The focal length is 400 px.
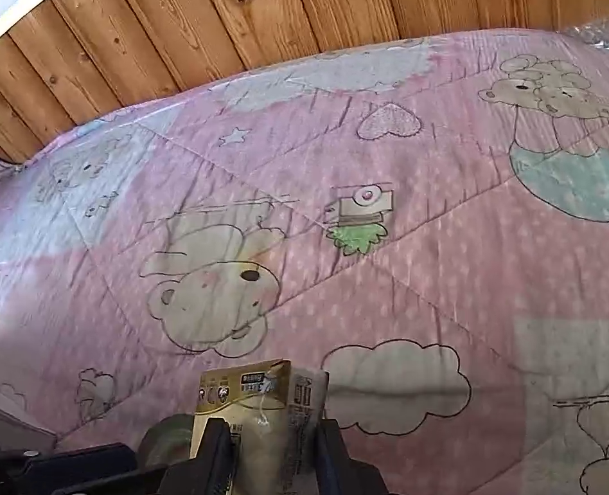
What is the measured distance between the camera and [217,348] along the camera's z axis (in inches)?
7.47

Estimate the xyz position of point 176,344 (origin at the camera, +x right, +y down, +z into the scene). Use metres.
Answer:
(-0.068, 0.050, 0.199)

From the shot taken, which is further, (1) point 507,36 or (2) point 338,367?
(1) point 507,36

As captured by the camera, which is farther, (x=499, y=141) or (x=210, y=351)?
(x=499, y=141)

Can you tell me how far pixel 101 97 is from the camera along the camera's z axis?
1.547 ft

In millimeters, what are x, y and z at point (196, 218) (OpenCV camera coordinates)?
(-74, -22, 267)

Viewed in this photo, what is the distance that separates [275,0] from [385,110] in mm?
203

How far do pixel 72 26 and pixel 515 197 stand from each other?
1.676 feet

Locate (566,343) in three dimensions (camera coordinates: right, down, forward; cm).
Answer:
(11.5, 3.5, 14.1)

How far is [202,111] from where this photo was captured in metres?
0.390

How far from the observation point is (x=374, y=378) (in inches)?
6.19

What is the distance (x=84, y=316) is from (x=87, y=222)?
11.9 cm

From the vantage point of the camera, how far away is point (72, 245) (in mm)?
307

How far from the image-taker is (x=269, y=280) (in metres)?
0.210

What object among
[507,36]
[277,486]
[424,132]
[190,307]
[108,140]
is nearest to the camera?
[277,486]

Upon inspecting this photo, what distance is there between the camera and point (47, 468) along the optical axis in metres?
0.113

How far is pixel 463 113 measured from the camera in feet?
0.870

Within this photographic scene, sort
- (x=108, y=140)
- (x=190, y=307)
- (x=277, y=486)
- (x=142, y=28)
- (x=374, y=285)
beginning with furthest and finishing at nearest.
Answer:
(x=108, y=140) → (x=142, y=28) → (x=190, y=307) → (x=374, y=285) → (x=277, y=486)

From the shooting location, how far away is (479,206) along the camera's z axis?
8.01 inches

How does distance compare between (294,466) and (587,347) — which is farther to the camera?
(587,347)

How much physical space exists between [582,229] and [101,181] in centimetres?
40.6

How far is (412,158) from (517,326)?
130 millimetres

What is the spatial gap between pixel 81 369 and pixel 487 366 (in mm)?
224
